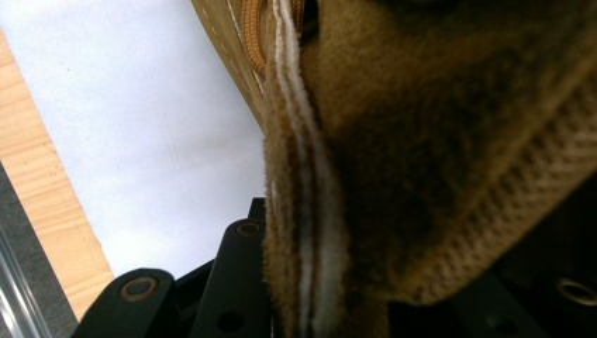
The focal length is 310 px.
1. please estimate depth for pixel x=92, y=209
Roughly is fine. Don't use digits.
Eighteen centimetres
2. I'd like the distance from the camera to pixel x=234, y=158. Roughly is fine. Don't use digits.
Eighteen centimetres
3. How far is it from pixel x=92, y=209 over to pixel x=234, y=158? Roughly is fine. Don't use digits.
Nine centimetres
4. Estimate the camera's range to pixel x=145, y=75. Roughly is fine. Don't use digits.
Seventeen centimetres
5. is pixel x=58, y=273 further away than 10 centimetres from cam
Yes
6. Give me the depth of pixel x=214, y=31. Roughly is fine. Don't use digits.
Fifteen centimetres
